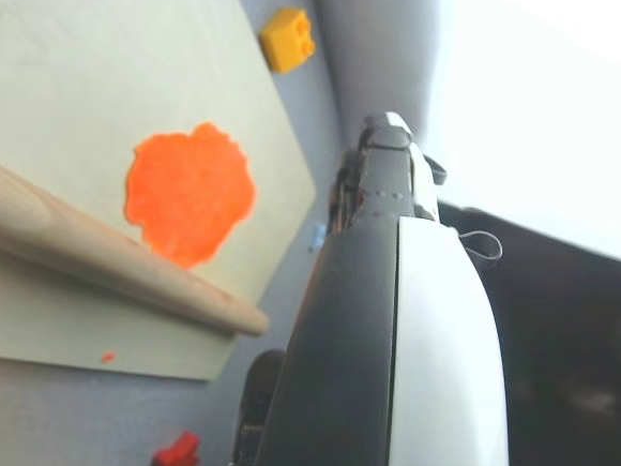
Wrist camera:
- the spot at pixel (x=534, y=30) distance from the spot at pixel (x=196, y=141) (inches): 9.9
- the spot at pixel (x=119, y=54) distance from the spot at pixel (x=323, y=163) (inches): 10.3
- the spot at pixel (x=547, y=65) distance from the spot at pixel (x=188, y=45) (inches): 10.3
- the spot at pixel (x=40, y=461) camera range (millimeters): 200
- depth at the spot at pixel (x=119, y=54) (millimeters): 163
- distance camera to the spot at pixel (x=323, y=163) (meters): 0.403
